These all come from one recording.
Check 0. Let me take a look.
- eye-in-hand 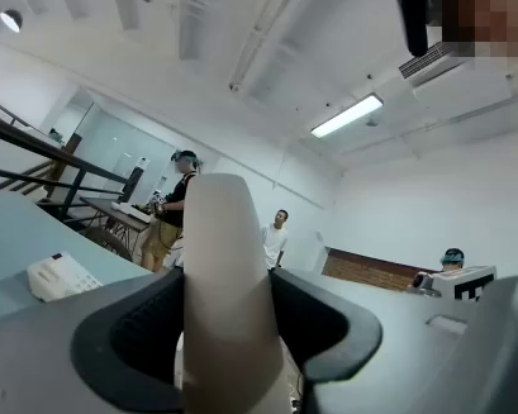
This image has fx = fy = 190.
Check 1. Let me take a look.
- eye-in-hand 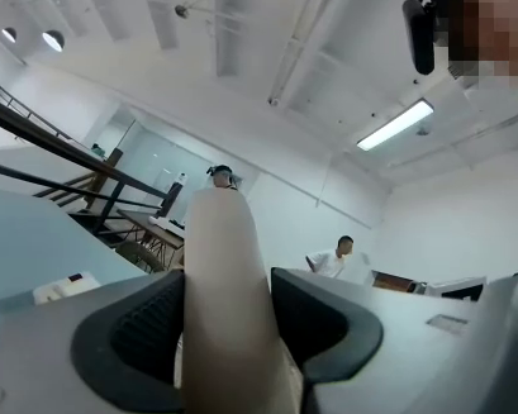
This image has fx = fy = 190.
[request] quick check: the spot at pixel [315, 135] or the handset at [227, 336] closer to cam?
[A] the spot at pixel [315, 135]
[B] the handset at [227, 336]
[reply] B
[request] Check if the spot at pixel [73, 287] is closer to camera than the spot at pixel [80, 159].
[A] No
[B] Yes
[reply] B
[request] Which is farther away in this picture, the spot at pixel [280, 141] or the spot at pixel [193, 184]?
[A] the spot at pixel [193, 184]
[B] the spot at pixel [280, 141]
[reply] A
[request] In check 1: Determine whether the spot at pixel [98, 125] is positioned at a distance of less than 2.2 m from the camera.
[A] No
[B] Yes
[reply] A
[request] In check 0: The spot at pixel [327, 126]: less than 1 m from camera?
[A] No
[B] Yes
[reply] A
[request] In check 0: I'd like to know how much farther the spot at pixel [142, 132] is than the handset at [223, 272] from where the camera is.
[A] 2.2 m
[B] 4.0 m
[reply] B
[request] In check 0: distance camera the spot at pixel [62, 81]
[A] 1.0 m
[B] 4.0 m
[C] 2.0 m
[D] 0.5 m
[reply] C
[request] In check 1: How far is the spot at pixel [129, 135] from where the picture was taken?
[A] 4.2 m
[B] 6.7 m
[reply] A
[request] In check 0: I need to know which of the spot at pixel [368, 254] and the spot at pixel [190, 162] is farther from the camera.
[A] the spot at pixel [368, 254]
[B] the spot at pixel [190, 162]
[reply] A
